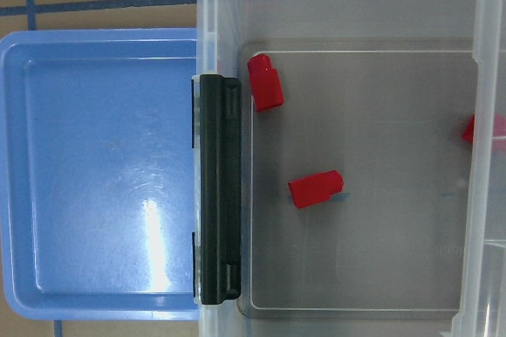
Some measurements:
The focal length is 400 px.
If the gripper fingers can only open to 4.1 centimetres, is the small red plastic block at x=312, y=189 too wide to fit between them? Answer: No
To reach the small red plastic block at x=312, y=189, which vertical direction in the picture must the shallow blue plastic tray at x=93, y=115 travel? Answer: down
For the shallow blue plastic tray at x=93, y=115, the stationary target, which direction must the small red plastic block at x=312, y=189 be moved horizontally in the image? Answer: left
